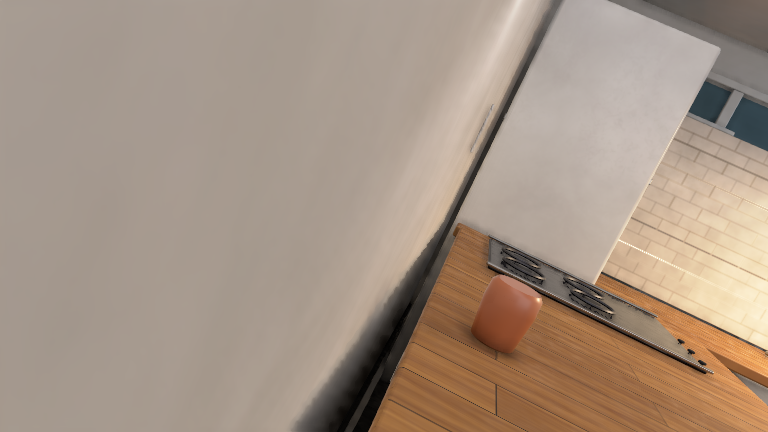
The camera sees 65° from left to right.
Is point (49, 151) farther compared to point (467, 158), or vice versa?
point (467, 158)

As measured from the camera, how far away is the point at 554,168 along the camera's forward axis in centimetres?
278.4

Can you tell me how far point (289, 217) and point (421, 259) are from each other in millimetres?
2267

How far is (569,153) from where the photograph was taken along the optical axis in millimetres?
2765

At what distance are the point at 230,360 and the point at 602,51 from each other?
2726mm

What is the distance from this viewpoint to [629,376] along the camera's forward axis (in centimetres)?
154.7

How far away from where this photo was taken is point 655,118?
2.683 m

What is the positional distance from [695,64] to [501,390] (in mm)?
2177

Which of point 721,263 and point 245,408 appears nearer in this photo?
point 245,408

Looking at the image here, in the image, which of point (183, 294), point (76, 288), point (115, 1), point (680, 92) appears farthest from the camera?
point (680, 92)

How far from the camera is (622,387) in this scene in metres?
1.423

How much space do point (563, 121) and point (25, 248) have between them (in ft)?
9.238

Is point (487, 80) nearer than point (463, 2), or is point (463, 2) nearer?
point (463, 2)

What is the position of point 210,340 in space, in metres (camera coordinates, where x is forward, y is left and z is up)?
(0.270, 0.078, -0.056)

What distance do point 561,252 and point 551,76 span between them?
0.816m

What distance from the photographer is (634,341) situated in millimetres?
2010

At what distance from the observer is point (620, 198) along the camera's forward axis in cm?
274.6

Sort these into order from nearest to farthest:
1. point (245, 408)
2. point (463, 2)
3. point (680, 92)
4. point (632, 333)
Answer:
point (245, 408)
point (463, 2)
point (632, 333)
point (680, 92)

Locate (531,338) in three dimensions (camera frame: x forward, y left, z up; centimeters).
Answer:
(148.0, -36.4, -30.2)

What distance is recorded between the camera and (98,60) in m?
0.118

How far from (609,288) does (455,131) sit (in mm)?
2249

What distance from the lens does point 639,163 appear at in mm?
2715

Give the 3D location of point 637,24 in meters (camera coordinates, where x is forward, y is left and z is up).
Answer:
(2.656, -1.122, 0.848)
